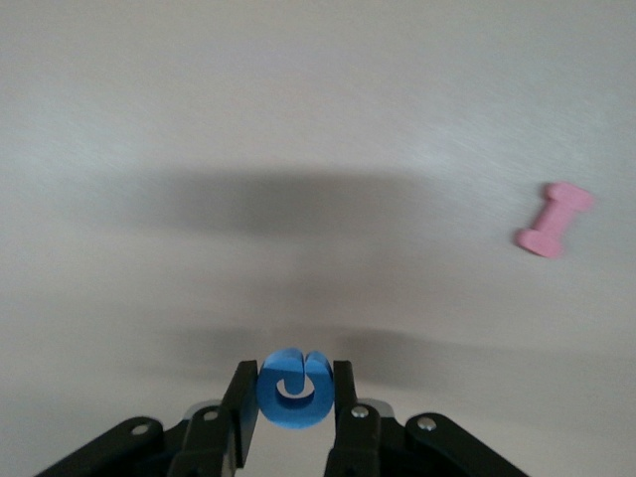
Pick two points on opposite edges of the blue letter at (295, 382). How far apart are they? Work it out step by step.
Physical span ≈ 2.9 cm
Edge pixels: (295, 349), (295, 428)
Apparent span = 428 - 349 = 79 px
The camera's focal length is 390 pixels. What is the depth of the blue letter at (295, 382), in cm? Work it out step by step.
Depth = focal length * physical span / apparent span = 390 * 2.9 / 79 = 14.3 cm
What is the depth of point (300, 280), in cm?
19.2
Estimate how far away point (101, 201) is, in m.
0.203
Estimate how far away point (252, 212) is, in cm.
19.1
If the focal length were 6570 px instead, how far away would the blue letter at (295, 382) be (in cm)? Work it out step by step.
Depth = focal length * physical span / apparent span = 6570 * 2.9 / 79 = 241.2 cm
